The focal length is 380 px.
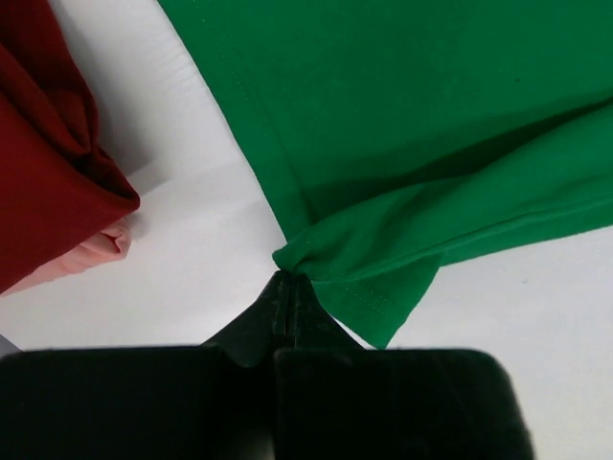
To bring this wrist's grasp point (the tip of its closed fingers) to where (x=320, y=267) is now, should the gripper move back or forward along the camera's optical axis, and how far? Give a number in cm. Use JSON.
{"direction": "forward", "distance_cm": 2.4}

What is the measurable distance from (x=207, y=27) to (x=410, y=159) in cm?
10.8

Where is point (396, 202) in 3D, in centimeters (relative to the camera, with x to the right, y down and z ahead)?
(4.1, -1.6, 17.9)

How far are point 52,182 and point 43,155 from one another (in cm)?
1.1

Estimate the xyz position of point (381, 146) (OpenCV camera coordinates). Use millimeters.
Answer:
(34, -42, 178)

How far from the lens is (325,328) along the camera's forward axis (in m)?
0.087

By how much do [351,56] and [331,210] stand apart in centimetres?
7.4

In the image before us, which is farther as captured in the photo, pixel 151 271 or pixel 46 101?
pixel 151 271

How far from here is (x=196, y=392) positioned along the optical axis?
34 mm

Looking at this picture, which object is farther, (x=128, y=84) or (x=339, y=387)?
(x=128, y=84)

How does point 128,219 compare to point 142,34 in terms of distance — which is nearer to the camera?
point 142,34

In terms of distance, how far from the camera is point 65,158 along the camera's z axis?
5.71 inches

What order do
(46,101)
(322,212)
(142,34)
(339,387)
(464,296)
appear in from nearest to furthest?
(339,387) → (46,101) → (142,34) → (322,212) → (464,296)

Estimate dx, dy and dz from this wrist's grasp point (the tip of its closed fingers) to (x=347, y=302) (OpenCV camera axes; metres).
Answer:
(0.026, 0.019, 0.049)

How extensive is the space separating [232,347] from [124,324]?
9.05 inches

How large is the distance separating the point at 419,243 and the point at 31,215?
0.553ft

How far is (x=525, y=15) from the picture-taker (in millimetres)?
145

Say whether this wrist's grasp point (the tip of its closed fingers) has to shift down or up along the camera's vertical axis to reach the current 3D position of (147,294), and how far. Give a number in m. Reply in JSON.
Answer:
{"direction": "down", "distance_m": 0.023}

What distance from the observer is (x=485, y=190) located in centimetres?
17.1

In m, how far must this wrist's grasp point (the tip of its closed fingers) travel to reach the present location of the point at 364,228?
0.047

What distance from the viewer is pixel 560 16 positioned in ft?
0.473

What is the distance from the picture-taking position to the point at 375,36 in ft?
0.502

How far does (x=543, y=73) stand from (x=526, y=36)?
0.058ft

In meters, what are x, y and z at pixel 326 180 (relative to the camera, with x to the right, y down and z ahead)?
(0.009, -0.028, 0.190)

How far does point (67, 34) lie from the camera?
0.164 meters

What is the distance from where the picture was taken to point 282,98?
0.171 metres

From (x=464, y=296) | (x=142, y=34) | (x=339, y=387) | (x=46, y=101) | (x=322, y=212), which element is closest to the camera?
(x=339, y=387)
